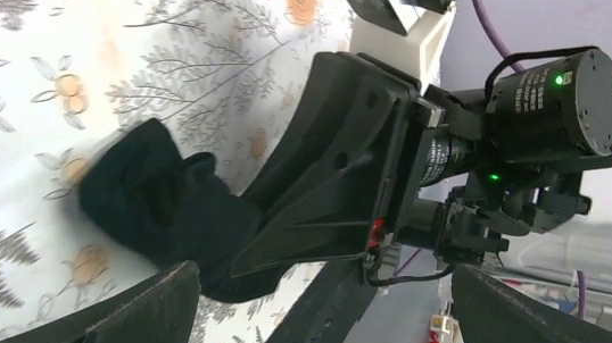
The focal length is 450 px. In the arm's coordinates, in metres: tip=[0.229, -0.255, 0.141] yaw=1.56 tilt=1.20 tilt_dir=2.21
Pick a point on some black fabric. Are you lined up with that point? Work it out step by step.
Black fabric: pixel (159, 202)
Spot straight below the gripper: (90, 226)
Offset right in the picture ≈ 0.023 m
Offset up in the picture ≈ 0.008 m
Picture right, in the arm's axes = (cos(yaw), sin(yaw)) = (cos(1.56), sin(1.56)) = (0.011, 1.000)
Picture up, in the arm's axes = (-sin(yaw), cos(yaw)) = (-1.000, 0.011)
Move = offset right × picture right + offset up × picture up = 0.023 × (0.011, 1.000) + 0.008 × (-1.000, 0.011) = (-0.008, 0.023) m
Goal = tip + move = (0.229, -0.255) + (-0.008, 0.023) = (0.221, -0.232) m
Length of the move = √((-0.008)² + 0.023²) = 0.024 m
Lined up (within 0.02 m)? 0.024 ≥ 0.02, so no
